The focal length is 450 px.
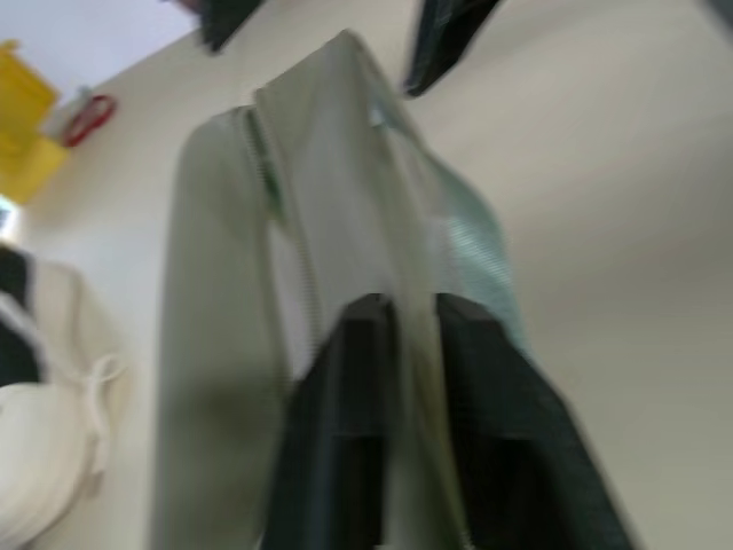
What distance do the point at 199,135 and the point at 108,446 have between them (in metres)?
0.269

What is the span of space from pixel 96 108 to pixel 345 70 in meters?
0.636

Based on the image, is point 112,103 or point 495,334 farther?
point 112,103

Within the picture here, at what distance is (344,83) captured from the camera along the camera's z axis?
0.137 metres

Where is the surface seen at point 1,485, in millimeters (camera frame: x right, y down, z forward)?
(-235, 132, 287)

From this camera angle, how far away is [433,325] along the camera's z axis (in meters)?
0.095

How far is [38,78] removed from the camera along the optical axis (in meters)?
0.581

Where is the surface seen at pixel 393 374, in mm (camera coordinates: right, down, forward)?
(5, 18, 87)

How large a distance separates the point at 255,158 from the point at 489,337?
11.2 centimetres

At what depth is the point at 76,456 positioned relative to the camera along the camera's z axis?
31.3cm

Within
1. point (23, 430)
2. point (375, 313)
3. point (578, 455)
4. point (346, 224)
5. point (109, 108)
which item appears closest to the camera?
point (578, 455)

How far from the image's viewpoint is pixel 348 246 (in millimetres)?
113

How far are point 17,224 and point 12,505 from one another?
16.50 inches

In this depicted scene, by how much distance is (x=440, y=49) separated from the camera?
105 millimetres

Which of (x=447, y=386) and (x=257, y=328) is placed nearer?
(x=447, y=386)

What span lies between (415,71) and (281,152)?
0.053 m

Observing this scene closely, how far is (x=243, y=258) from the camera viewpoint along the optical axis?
0.454ft

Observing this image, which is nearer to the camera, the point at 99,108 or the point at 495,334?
the point at 495,334

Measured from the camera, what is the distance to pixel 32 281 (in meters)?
0.384

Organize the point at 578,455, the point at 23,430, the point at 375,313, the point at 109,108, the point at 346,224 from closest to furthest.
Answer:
the point at 578,455, the point at 375,313, the point at 346,224, the point at 23,430, the point at 109,108

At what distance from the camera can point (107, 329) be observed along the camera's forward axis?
385mm

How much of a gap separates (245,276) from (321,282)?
3.0cm

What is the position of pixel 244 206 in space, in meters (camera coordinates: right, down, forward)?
(-0.041, -0.024, 0.150)
